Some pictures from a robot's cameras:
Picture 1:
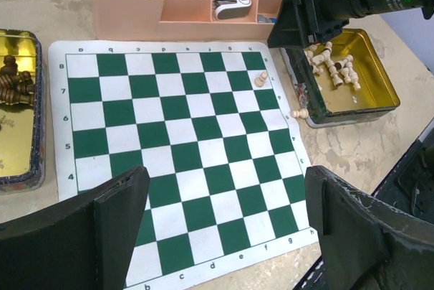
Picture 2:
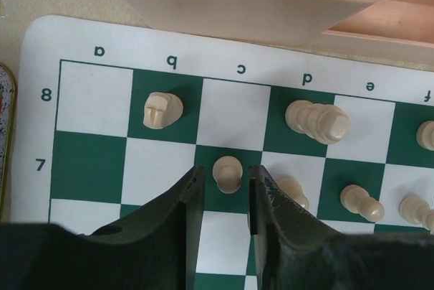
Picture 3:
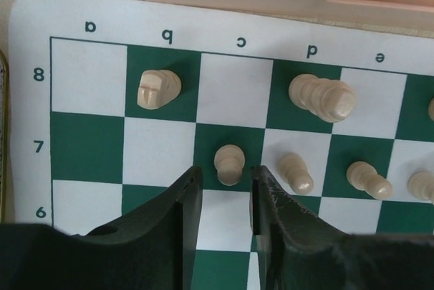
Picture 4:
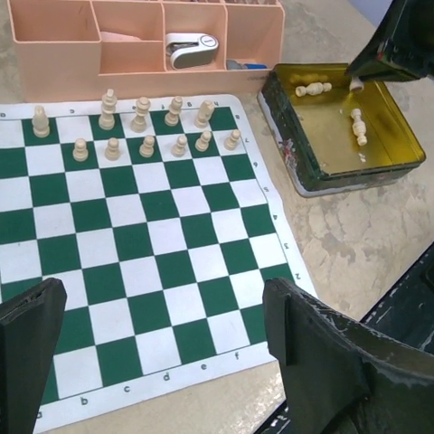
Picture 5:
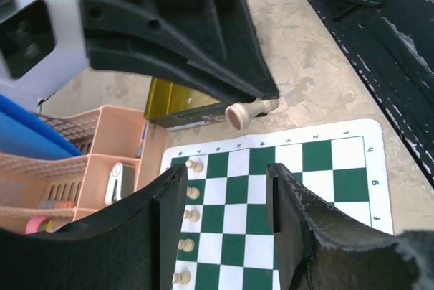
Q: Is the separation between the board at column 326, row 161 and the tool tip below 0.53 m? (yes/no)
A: yes
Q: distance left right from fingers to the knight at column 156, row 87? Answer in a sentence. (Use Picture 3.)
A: The lateral offset of the knight at column 156, row 87 from the gripper fingertips is 0.028 m to the left.
